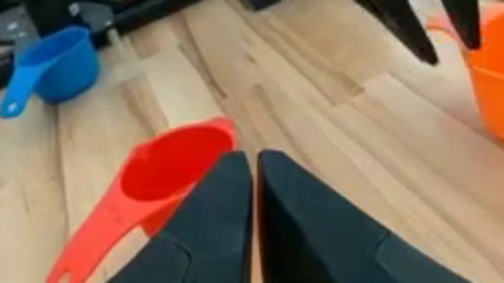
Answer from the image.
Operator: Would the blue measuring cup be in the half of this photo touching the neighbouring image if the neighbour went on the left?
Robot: yes
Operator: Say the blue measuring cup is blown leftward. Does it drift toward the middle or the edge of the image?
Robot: the edge
